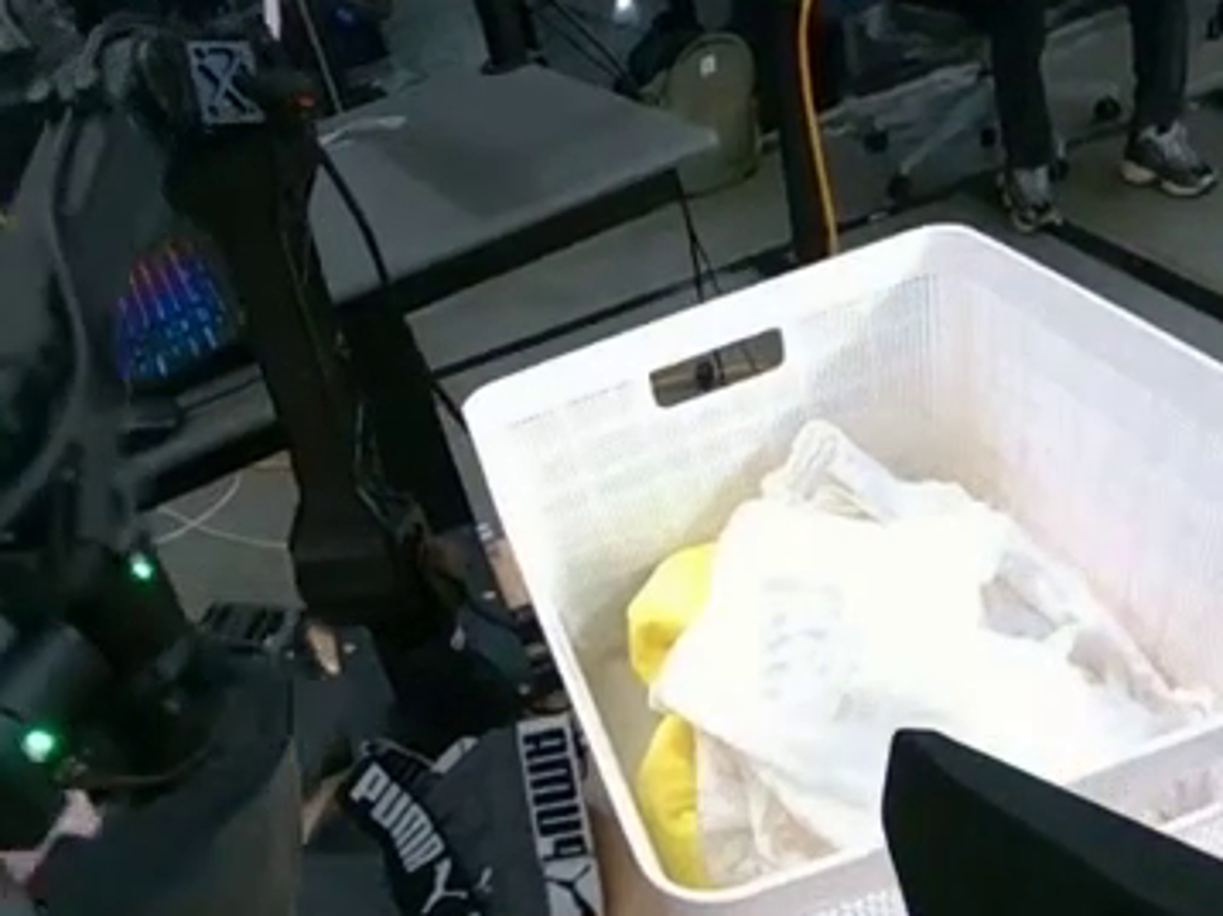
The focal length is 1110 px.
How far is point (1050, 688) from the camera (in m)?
0.412
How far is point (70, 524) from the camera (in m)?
0.383
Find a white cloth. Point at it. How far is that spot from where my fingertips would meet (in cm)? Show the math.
Where the fingertips would meet: at (614, 772), depth: about 10.9 cm
White cloth: at (889, 620), depth: about 45.4 cm
Ahead = object depth - fingertip depth = 45.4 - 10.9 = 34.5 cm
Right of the fingertips: about 14.7 cm
Down from the fingertips: about -0.3 cm
Total distance = sqrt(ahead^2 + right^2 + down^2) = sqrt(34.5^2 + 14.7^2 + (-0.3)^2) = 37.5 cm
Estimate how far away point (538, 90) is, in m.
1.345
